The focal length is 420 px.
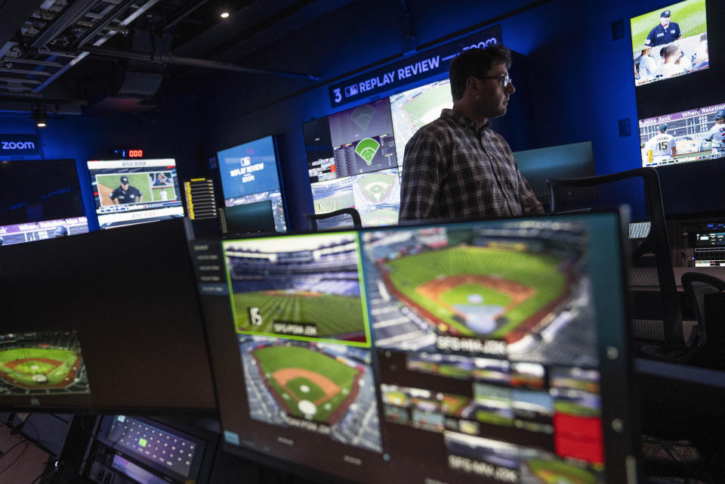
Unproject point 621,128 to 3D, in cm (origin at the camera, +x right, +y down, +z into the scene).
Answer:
(200, -88, 328)

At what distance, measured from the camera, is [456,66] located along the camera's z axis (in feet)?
5.68

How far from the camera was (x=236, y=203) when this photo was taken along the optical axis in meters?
6.34

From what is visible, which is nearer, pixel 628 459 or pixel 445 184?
pixel 628 459

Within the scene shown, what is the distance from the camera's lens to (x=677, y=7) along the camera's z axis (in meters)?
2.86

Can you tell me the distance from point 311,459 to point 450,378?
1.05ft

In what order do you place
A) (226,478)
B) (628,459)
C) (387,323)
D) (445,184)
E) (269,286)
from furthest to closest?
(445,184) → (226,478) → (269,286) → (387,323) → (628,459)

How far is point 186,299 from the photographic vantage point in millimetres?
832

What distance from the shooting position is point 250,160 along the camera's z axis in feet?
19.9

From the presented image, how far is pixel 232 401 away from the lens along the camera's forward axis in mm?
797

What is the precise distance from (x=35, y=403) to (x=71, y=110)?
19.0ft

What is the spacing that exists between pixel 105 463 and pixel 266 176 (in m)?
5.08

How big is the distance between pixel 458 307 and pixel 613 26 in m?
3.64

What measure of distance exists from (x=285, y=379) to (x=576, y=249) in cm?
50

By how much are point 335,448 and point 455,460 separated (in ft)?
0.68

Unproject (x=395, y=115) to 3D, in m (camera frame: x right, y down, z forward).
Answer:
(0.34, -1.31, 4.39)

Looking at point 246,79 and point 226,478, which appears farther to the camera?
point 246,79

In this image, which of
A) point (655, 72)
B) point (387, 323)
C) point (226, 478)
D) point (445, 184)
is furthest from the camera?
point (655, 72)

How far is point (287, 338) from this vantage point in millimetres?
691

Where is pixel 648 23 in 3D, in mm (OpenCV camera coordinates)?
(2016, -1537, 2994)

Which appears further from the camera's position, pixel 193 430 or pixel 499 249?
pixel 193 430

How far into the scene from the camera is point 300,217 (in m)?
5.82

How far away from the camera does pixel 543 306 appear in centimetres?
45
